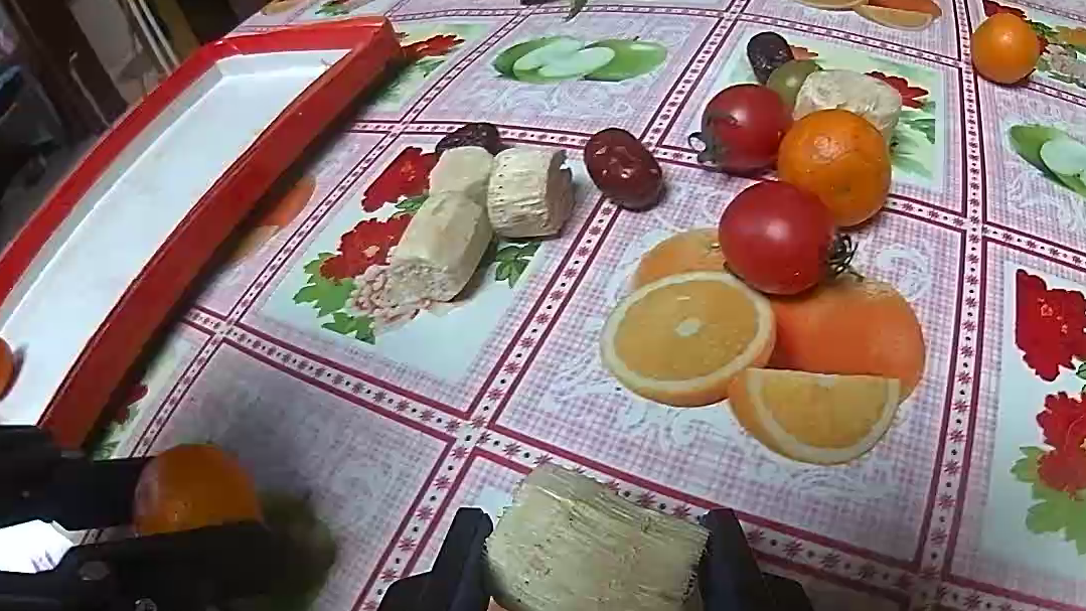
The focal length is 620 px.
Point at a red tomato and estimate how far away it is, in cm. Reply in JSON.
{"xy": [780, 241], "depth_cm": 15.4}
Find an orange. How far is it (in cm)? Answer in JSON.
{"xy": [679, 336], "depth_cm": 17.1}
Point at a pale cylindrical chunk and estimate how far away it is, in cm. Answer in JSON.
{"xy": [579, 559], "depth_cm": 10.3}
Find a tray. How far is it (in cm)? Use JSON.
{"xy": [87, 282], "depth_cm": 25.3}
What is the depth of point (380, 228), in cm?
22.1
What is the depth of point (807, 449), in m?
0.14
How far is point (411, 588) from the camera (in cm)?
9.2
